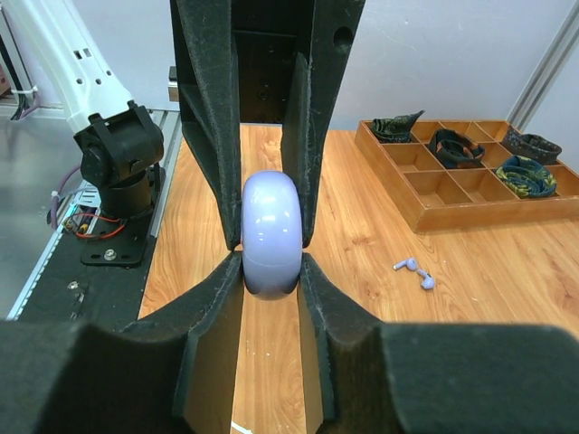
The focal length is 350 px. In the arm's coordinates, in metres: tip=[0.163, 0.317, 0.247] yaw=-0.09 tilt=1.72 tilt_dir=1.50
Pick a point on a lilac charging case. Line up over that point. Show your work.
Lilac charging case: pixel (270, 203)
Where the gripper would land: (271, 260)
Offset right in the image ≈ -0.004 m
Offset up in the image ≈ -0.006 m, ignoring height (the point only appears above the landing spot because of the viewpoint)
Image right, in the arm's axes = (cos(yaw), sin(yaw)) = (cos(-0.09), sin(-0.09)) = (0.996, -0.090)
Image up, in the arm's axes = (-sin(yaw), cos(yaw)) = (0.090, 0.996)
Move = offset right × image right + offset up × image up = -0.004 × (0.996, -0.090) + (-0.006) × (0.090, 0.996) = (-0.005, -0.006) m
Goal = tip + move = (0.163, 0.317) + (-0.005, -0.006) = (0.158, 0.311) m
Length of the move = √((-0.005)² + (-0.006)²) = 0.008 m
Lined up already (within 0.02 m)? 0.008 < 0.02, so yes
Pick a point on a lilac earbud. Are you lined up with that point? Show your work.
Lilac earbud: pixel (411, 264)
Where the gripper would land: (271, 260)
Offset right in the image ≈ 0.208 m
Offset up in the image ≈ 0.211 m
Image right, in the arm's axes = (cos(yaw), sin(yaw)) = (cos(-0.09), sin(-0.09)) = (0.996, -0.090)
Image up, in the arm's axes = (-sin(yaw), cos(yaw)) = (0.090, 0.996)
Move = offset right × image right + offset up × image up = 0.208 × (0.996, -0.090) + 0.211 × (0.090, 0.996) = (0.226, 0.191) m
Goal = tip + move = (0.163, 0.317) + (0.226, 0.191) = (0.389, 0.508) m
Length of the move = √(0.226² + 0.191²) = 0.296 m
Lined up (within 0.02 m)? 0.296 ≥ 0.02, so no
